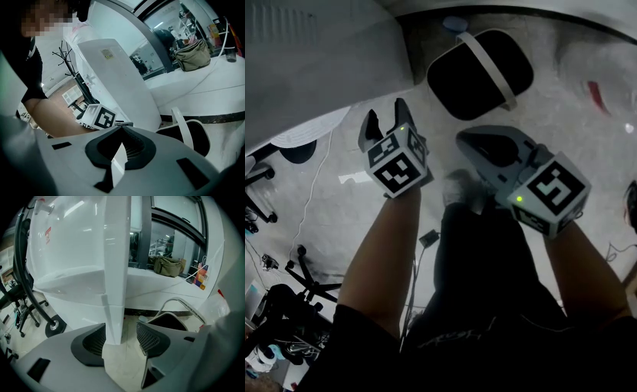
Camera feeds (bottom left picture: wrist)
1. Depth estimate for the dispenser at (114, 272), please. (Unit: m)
about 0.062 m
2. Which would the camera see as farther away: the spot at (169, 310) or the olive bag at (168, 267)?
the spot at (169, 310)
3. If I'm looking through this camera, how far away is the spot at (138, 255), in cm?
about 49.2 cm
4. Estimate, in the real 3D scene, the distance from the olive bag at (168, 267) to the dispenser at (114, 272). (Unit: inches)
about 20.2 in
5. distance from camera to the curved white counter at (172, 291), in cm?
about 36.2 cm
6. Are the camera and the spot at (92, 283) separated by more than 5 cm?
yep
